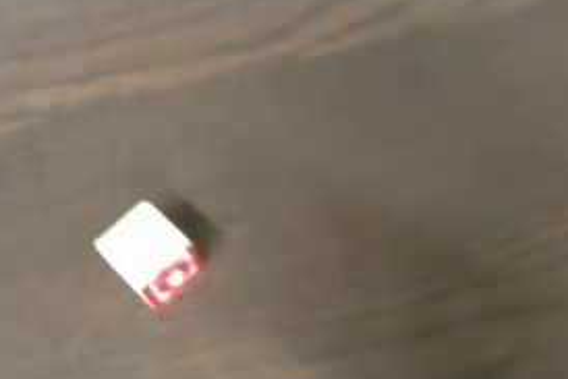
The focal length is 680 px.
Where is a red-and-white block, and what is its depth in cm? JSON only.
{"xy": [146, 249], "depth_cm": 28.6}
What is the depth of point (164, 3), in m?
0.402
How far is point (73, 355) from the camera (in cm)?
29.6
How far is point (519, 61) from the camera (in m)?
0.350
